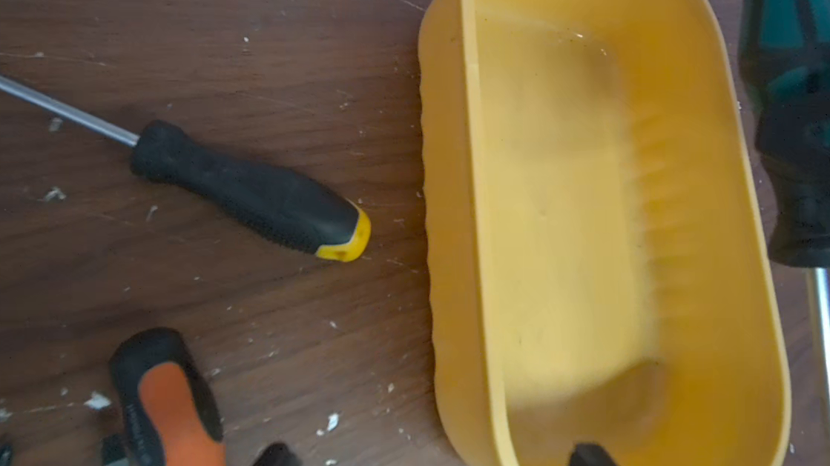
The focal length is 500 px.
Copying the photo's arrangement of the green-handled screwdriver at (791, 28) and the black-and-yellow screwdriver at (282, 204) onto a shelf, which side would the black-and-yellow screwdriver at (282, 204) occupy, right or left?
=> left
From the camera's view, would pushing the black-and-yellow screwdriver at (282, 204) on its left side make it slide toward the green-handled screwdriver at (791, 28)?
=> yes
Rotating the picture 90 degrees counterclockwise, which would sit farther right, the black-and-yellow screwdriver at (282, 204) or the green-handled screwdriver at (791, 28)?
=> the black-and-yellow screwdriver
